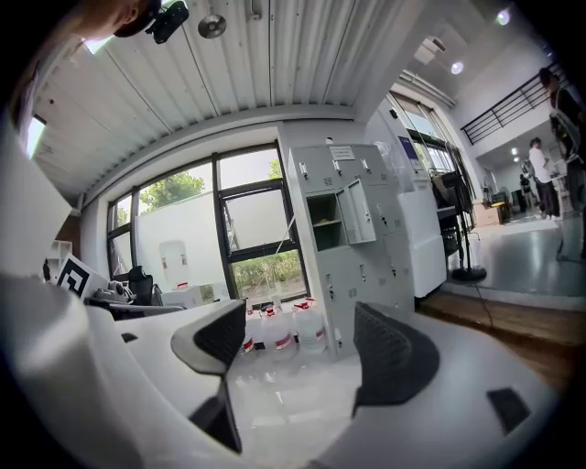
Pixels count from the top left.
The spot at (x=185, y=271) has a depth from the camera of 44.5 inches.
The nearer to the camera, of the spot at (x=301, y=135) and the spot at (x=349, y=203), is the spot at (x=349, y=203).
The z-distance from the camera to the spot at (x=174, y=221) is 62.9 inches.
